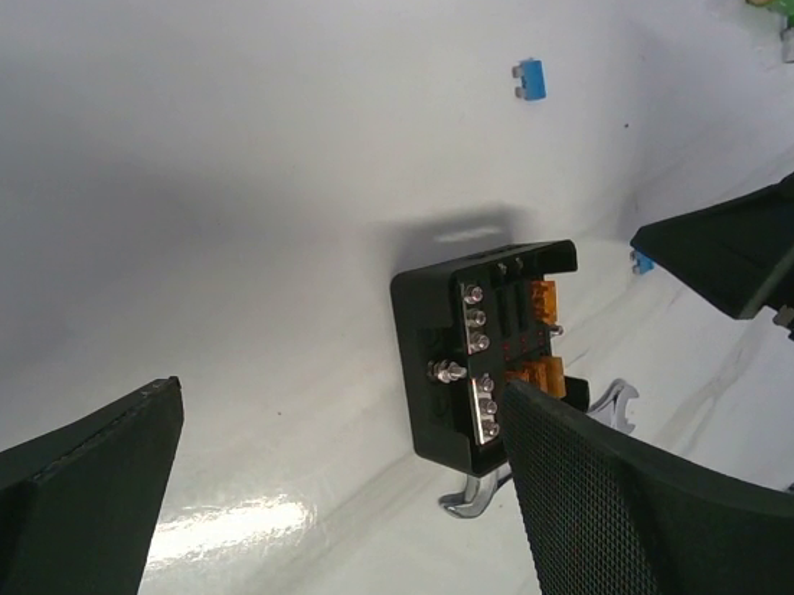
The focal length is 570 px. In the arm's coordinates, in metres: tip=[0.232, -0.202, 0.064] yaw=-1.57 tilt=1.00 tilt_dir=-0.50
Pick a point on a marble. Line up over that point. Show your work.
Marble: pixel (153, 172)
Going straight down, the gripper lands at: (224, 363)
Gap right in the picture ~ -0.023 m
Gap up in the picture ~ 0.063 m
Picture right, in the arm's axes = (cos(yaw), sin(yaw)) = (cos(-1.57), sin(-1.57)) = (0.001, -1.000)
Picture up, in the arm's axes = (-sin(yaw), cos(yaw)) = (1.000, 0.001)
Move = gap right * picture right + gap up * picture up = -0.023 * (0.001, -1.000) + 0.063 * (1.000, 0.001) = (0.063, 0.023) m
Goal = tip + move = (0.232, -0.202) + (0.063, 0.023) = (0.295, -0.179) m
Distance to move = sqrt(0.063**2 + 0.023**2) = 0.067 m
Already lined up (within 0.02 m)? 0.067 >= 0.02, so no
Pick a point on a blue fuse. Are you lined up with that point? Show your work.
Blue fuse: pixel (531, 74)
Going straight down, the gripper lands at: (224, 363)
Gap right in the picture ~ 0.164 m
Gap up in the picture ~ 0.134 m
Picture right, in the arm's axes = (cos(yaw), sin(yaw)) = (cos(-1.57), sin(-1.57)) = (0.001, -1.000)
Picture up, in the arm's axes = (-sin(yaw), cos(yaw)) = (1.000, 0.001)
Move = gap right * picture right + gap up * picture up = 0.164 * (0.001, -1.000) + 0.134 * (1.000, 0.001) = (0.134, -0.164) m
Goal = tip + move = (0.232, -0.202) + (0.134, -0.164) = (0.366, -0.366) m
Distance to move = sqrt(0.134**2 + (-0.164)**2) = 0.212 m
Lined up (within 0.02 m)? 0.212 >= 0.02, so no
